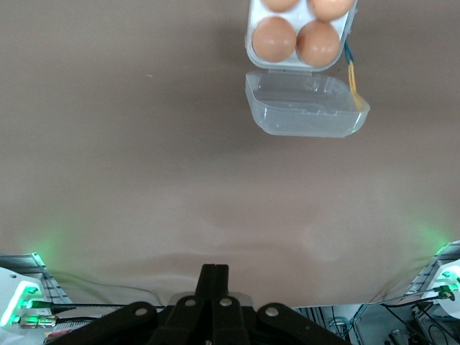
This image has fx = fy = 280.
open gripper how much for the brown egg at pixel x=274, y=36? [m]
0.042 meters.
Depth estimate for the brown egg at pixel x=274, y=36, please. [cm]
26.3 centimeters.
